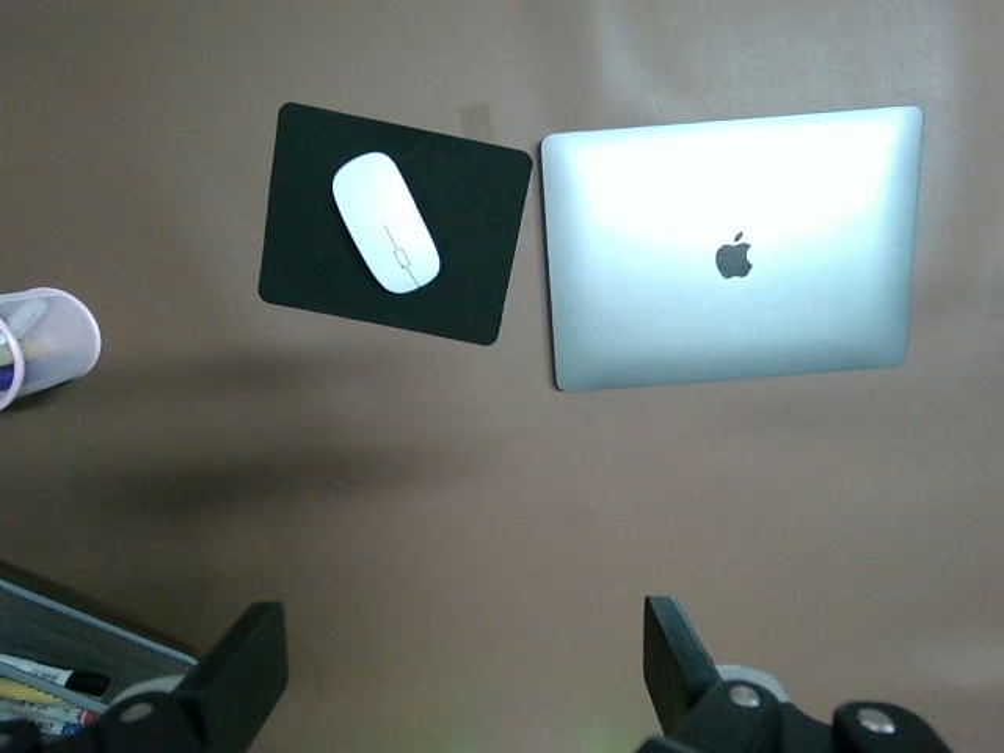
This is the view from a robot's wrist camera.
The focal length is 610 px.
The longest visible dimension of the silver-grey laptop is 0.299 metres.
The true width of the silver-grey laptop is 0.209 metres.
